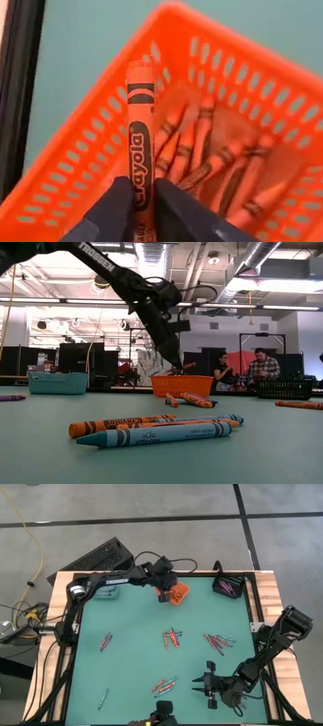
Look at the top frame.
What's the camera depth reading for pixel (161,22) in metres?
0.170 m.
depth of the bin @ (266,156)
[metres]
0.182 m.
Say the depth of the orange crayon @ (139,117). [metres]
0.097 m.
